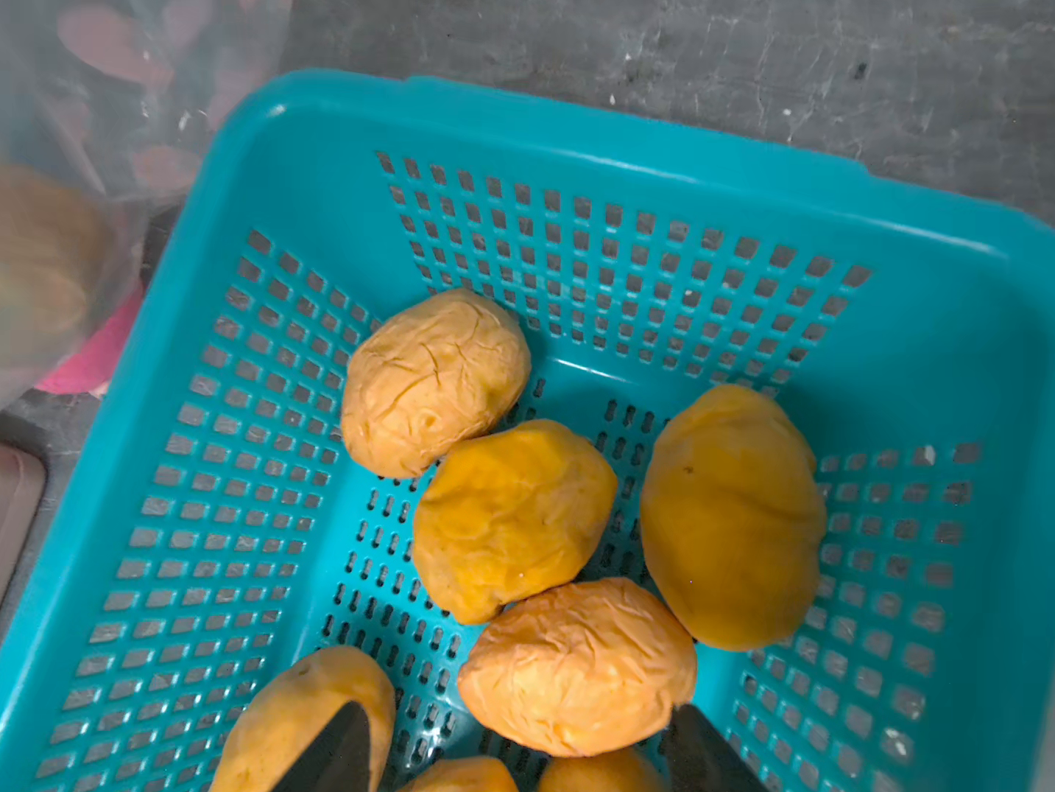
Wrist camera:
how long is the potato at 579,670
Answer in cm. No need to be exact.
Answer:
The true length of the potato at 579,670, not its pixel size, is 8 centimeters.
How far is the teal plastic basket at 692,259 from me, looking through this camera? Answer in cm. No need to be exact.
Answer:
The estimated depth of the teal plastic basket at 692,259 from the camera is 16 centimeters.
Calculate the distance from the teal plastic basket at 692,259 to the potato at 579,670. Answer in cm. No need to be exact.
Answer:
A straight line from the teal plastic basket at 692,259 to the potato at 579,670 would be 13 centimeters long.
